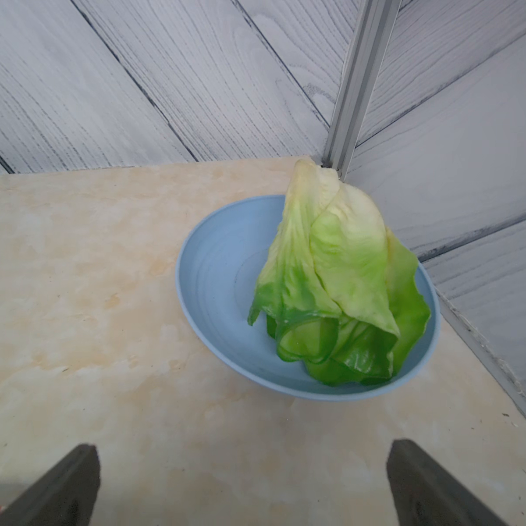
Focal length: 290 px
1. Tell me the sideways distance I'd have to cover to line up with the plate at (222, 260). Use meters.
left: 0.016
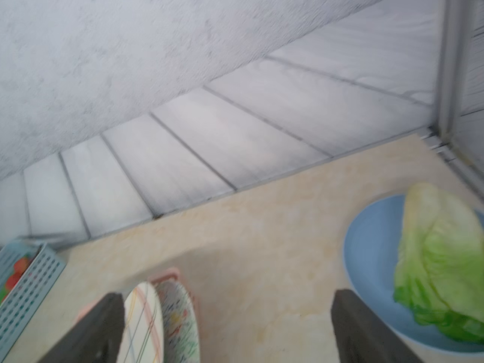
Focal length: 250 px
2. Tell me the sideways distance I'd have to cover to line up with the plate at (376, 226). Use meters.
right: 0.216
